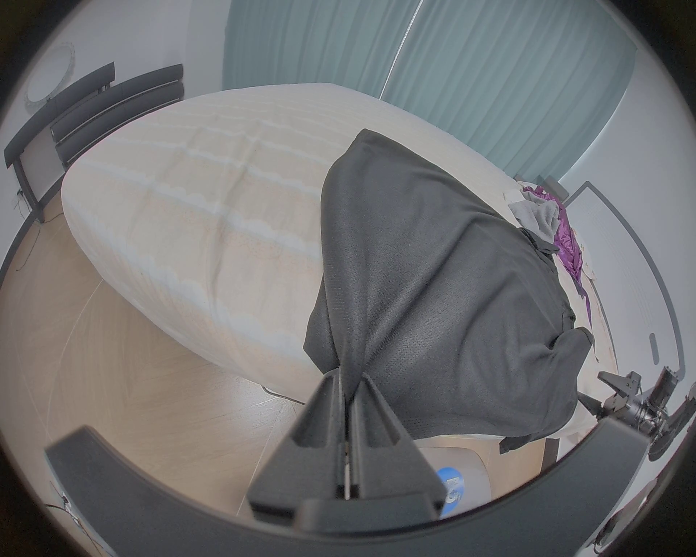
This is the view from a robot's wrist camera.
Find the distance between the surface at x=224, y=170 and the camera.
about 176 mm
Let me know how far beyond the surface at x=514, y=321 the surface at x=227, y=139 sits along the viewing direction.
about 33 mm
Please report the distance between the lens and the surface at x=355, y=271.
about 131 mm
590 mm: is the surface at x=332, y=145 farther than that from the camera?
no
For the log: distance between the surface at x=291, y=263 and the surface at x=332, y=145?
about 251 mm
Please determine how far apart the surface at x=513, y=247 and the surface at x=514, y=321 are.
about 190 mm
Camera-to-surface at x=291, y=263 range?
about 144 mm
